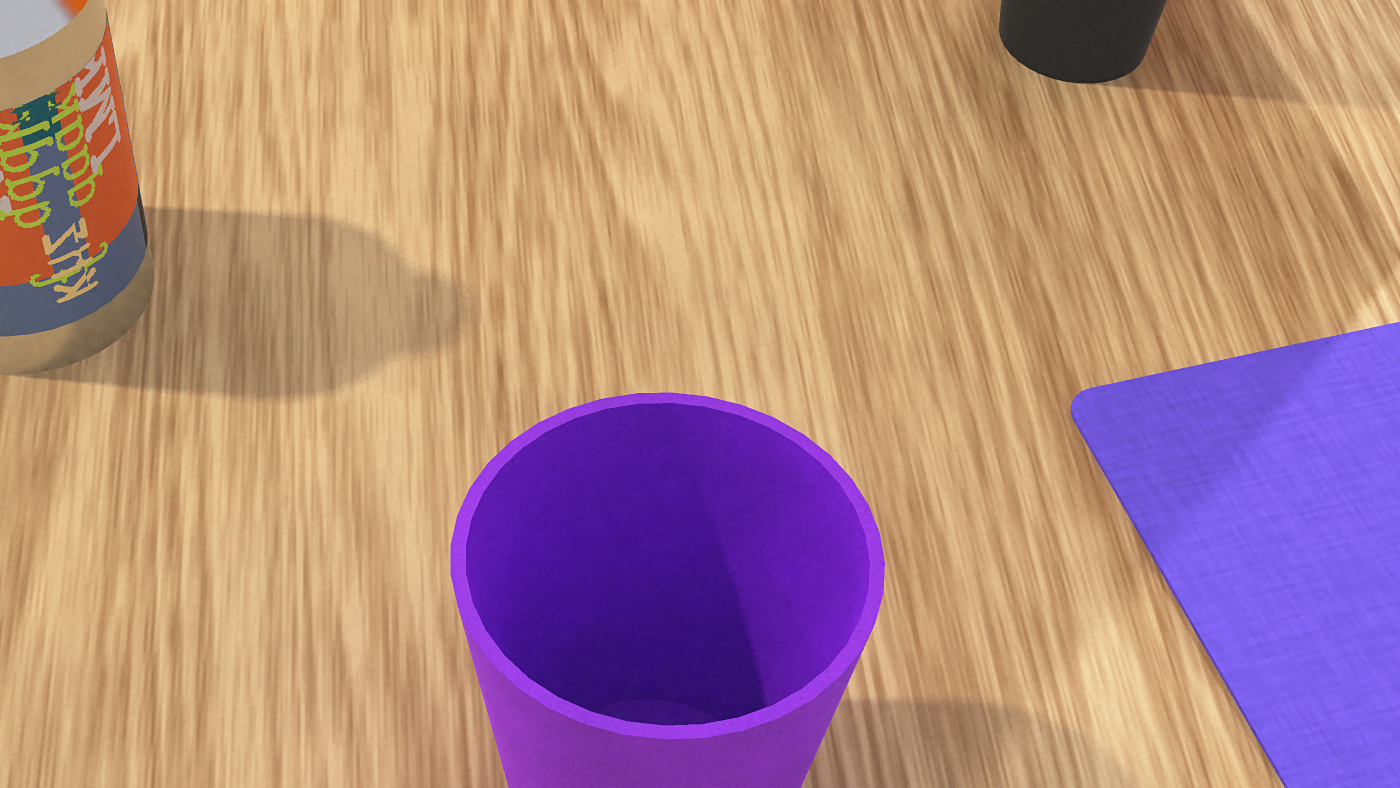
Query: Of the point at (x=701, y=690) and the point at (x=481, y=512), which has the smaller depth?
Result: the point at (x=481, y=512)
Query: Estimate the distance from the camera to the point at (x=1039, y=69). Report lengths in centimeters.
Result: about 68.1 centimetres
Query: Which is the closer of the two, the point at (x=966, y=308) or the cup at (x=664, y=595)?
Result: the cup at (x=664, y=595)
Query: The point at (x=1133, y=279) — depth in centimeters?
Result: about 62.2 centimetres
